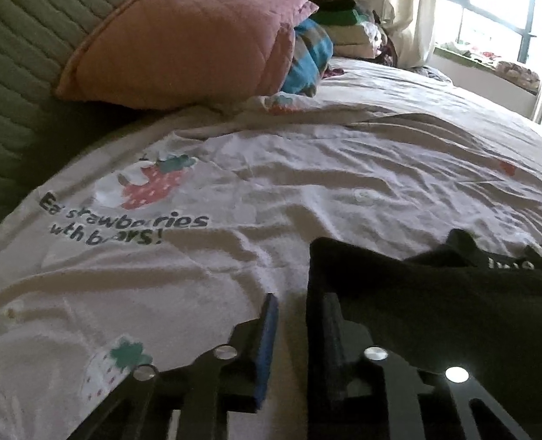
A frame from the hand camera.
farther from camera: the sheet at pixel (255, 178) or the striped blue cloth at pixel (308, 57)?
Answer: the striped blue cloth
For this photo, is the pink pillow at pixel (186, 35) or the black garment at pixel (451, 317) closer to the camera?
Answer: the black garment
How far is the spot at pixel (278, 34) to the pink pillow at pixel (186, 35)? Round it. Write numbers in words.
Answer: seventeen centimetres
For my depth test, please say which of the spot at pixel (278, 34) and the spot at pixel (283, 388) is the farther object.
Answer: the spot at pixel (278, 34)
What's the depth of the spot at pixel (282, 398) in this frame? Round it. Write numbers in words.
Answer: fourteen centimetres
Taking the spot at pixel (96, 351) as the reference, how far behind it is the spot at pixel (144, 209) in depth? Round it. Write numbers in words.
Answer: thirteen centimetres
